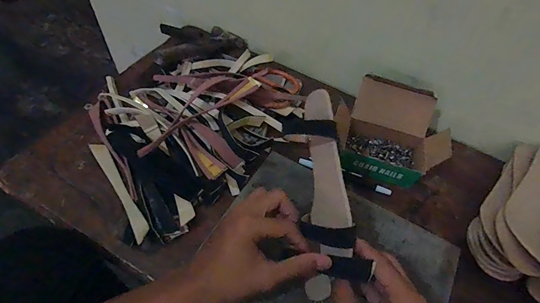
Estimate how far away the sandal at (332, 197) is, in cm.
35.5
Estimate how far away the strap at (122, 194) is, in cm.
43.8
